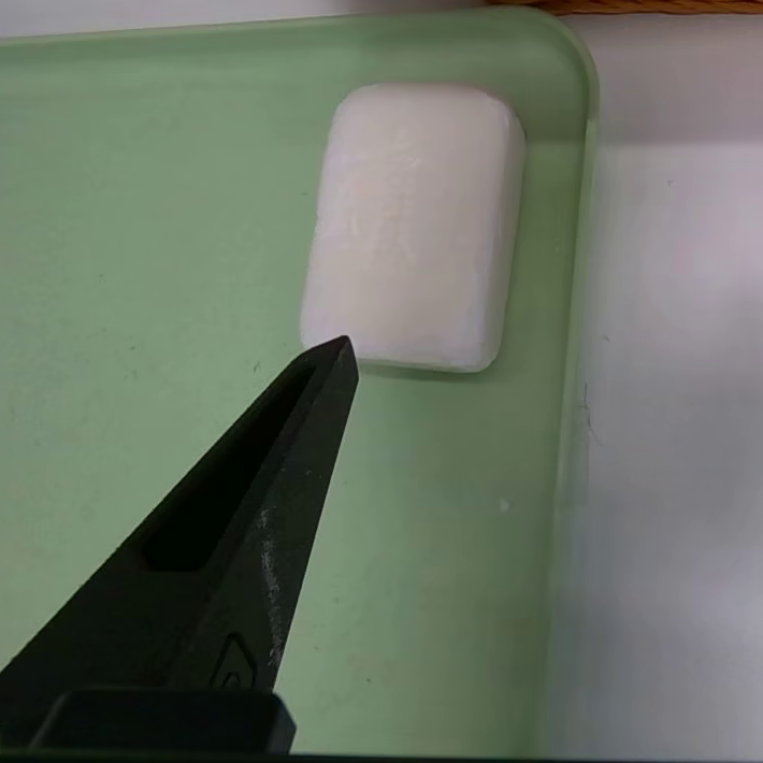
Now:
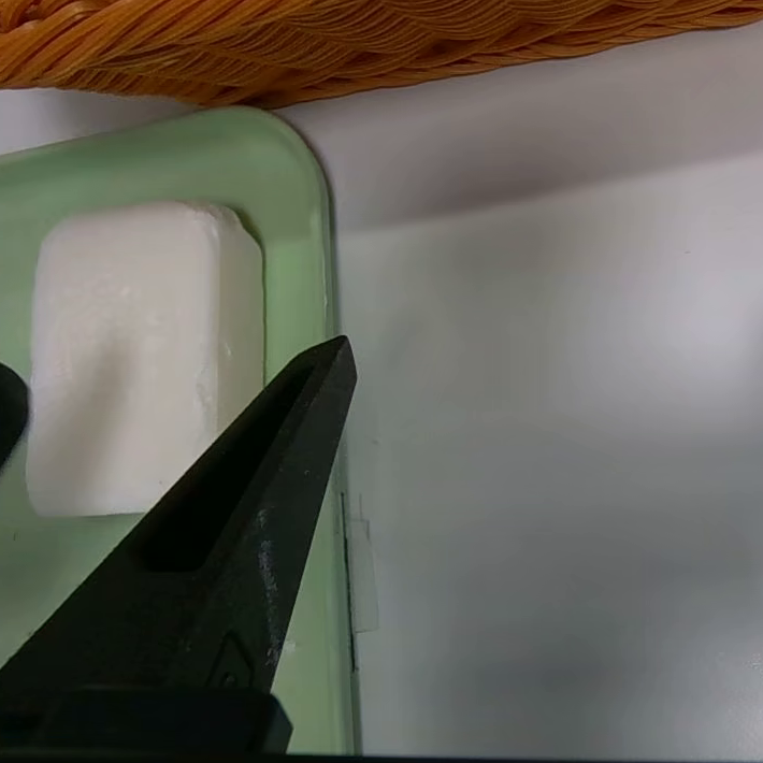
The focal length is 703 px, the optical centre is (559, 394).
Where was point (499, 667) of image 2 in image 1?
[694, 564]
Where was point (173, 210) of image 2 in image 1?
[473, 94]
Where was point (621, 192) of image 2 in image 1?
out of view
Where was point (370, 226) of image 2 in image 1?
[631, 141]
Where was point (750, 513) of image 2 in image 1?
out of view
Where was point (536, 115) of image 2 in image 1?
out of view
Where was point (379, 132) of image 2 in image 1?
[648, 55]
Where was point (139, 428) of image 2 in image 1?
[416, 287]
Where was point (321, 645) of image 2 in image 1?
[529, 514]
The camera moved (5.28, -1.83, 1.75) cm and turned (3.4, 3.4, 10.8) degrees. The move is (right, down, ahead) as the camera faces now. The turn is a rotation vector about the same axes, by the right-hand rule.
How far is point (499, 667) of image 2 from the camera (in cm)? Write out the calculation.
In image 1: (694, 564)
Lens distortion: small
Corrected for the turn = (694, 564) rotated by (-3.4, -3.4, -10.8) degrees = (686, 582)
Shift in x = 686 - 499 = 187 px
Pixels from centre = 686 - 559 = 127 px
Depth = (focal length · move right - pixels from centre · move ahead) / shift = (703 · 5.28 - 127 · 1.75) / 187 = (3711.84 - 222.25) / 187 = 3489.59 / 187 = 18.7 cm
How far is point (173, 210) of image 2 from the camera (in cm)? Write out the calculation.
In image 1: (473, 94)
Lens distortion: small
Corrected for the turn = (473, 94) rotated by (-3.4, -3.4, -10.8) degrees = (383, 164)
Shift in x = 383 - 173 = 210 px
Pixels from centre = 383 - 559 = -176 px
Depth = (focal length · move right - pixels from centre · move ahead) / shift = (703 · 5.28 - (-176) · 1.75) / 210 = (3711.84 - (-308)) / 210 = 4019.84 / 210 = 19.1 cm
